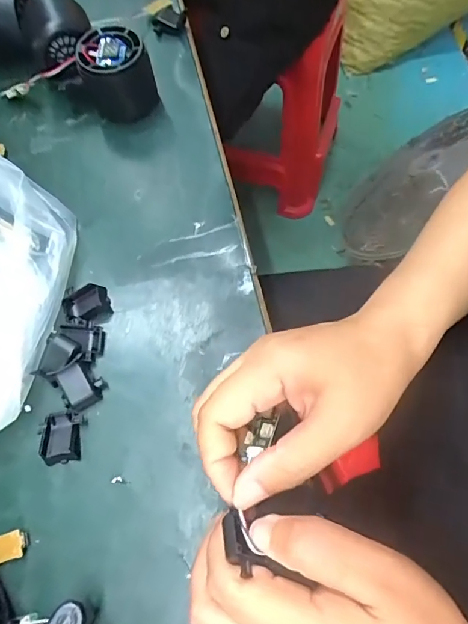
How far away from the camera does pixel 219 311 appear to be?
31.2 cm

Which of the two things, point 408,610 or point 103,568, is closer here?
point 408,610

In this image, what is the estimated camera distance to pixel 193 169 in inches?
14.28

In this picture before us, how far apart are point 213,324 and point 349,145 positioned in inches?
52.66

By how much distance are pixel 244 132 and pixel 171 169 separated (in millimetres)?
813

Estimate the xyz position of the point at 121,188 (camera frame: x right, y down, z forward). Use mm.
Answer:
(-95, -105, 365)

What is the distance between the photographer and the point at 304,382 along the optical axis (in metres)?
0.205

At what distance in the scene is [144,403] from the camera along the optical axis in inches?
11.58

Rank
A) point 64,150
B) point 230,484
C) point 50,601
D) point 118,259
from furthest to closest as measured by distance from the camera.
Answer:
point 64,150 > point 118,259 > point 50,601 > point 230,484

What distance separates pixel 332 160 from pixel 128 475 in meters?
1.399

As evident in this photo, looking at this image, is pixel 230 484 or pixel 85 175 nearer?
pixel 230 484

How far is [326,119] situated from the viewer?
1346 mm

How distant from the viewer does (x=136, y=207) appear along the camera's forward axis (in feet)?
1.171

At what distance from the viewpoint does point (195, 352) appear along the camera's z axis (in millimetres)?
302

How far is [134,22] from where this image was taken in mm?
420

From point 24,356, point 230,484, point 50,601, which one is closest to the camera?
point 230,484

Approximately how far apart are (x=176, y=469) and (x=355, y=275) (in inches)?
13.53

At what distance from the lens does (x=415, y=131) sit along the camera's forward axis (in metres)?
1.500

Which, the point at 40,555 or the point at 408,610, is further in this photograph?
the point at 40,555

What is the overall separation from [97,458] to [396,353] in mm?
198

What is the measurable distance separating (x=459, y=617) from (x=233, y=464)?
0.117 metres

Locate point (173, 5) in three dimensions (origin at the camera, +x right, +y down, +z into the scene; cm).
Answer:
(-6.0, -30.5, 42.7)

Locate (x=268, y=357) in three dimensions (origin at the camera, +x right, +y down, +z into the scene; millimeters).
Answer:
(17, 22, 208)
